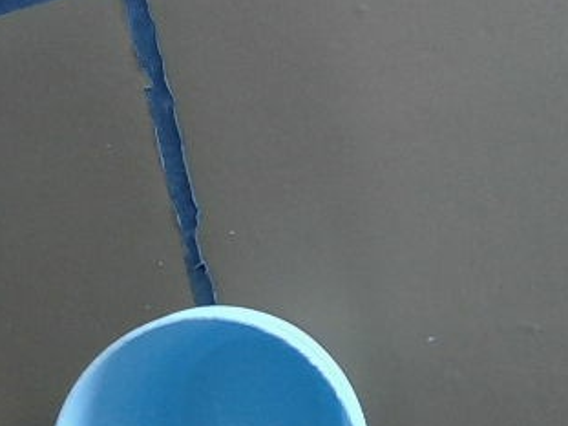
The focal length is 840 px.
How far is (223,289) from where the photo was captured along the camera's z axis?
30.5 centimetres

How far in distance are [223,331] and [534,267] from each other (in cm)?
11.0

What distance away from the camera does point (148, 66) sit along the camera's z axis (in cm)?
30.9

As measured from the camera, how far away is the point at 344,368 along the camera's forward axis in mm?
301

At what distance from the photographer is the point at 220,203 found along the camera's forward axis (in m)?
0.306

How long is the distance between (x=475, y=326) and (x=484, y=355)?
1.0 centimetres

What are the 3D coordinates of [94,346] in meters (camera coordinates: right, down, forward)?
(-0.069, 0.048, 0.309)

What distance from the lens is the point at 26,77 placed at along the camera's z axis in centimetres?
31.3

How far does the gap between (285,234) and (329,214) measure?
1.7cm

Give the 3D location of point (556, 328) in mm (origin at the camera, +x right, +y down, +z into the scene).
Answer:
(94, 39, 294)

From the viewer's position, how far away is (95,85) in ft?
1.018

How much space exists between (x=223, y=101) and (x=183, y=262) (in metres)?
0.060

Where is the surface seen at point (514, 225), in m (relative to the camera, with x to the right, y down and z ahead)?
(0.080, 0.004, 0.296)

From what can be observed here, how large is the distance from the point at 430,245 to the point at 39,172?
0.145m

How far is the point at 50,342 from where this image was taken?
1.020 feet

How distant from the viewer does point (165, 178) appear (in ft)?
1.009

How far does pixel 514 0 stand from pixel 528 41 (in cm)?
1.5

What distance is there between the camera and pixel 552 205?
0.294m
